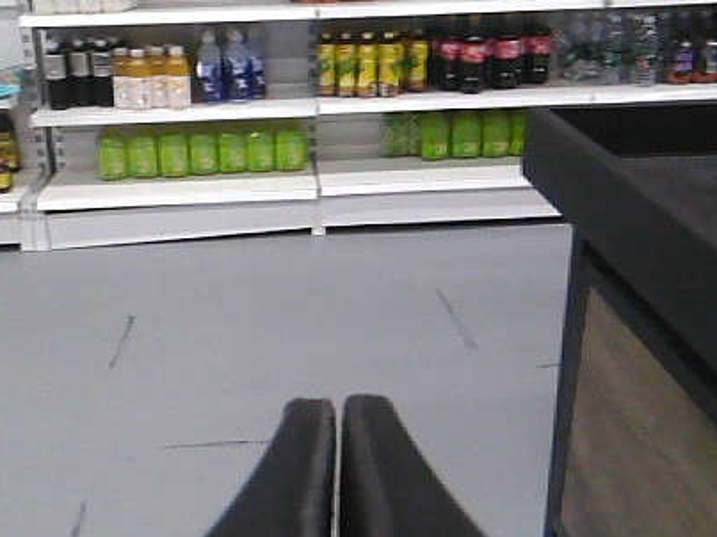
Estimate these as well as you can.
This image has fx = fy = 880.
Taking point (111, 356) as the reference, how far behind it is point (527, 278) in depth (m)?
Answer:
Close to 0.41 metres.
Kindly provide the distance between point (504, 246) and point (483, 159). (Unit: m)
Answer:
They're about 0.42 metres apart.
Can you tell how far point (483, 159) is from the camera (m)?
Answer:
I'd estimate 3.02 metres.
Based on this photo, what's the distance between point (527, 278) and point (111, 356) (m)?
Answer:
Around 1.16 metres, point to point.
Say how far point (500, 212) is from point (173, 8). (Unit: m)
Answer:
They're about 1.23 metres apart.
